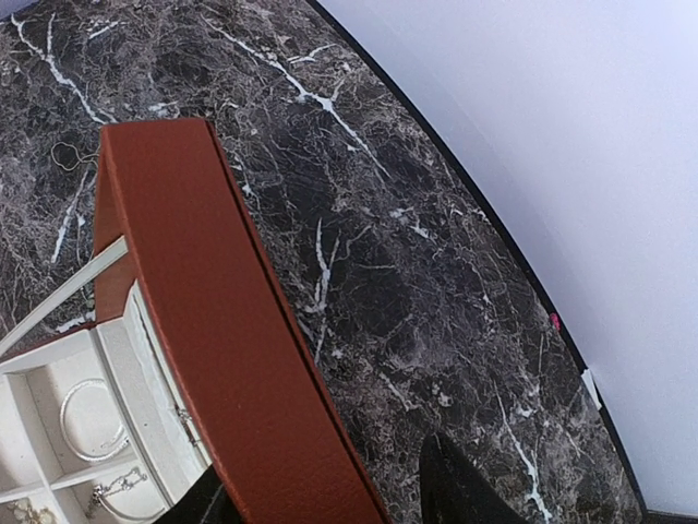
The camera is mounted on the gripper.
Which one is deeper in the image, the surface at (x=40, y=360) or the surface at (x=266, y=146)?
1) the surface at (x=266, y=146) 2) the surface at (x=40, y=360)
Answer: 1
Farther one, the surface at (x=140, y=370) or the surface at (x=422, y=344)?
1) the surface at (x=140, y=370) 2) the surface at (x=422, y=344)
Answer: 2
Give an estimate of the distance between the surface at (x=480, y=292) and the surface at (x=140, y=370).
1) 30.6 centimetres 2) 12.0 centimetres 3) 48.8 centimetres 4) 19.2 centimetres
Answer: 1
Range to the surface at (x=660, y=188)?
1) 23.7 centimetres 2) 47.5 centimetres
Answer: 1
